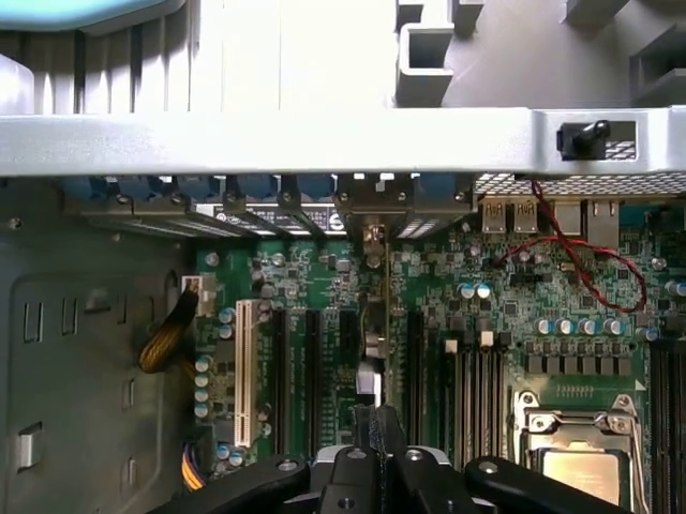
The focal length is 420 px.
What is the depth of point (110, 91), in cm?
28.8
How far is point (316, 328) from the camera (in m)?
0.250
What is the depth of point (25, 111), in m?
0.152
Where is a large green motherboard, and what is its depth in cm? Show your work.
Location: (496, 353)
Edge pixels: (197, 342), (650, 369)
Size in pixels = √((650 − 197)² + (369 − 342)²) = 454 px
Real size ≈ 27.4 cm
Distance from the camera = focal length × real size ÷ size in pixels = 420 × 27.4 ÷ 454 = 25.3 cm
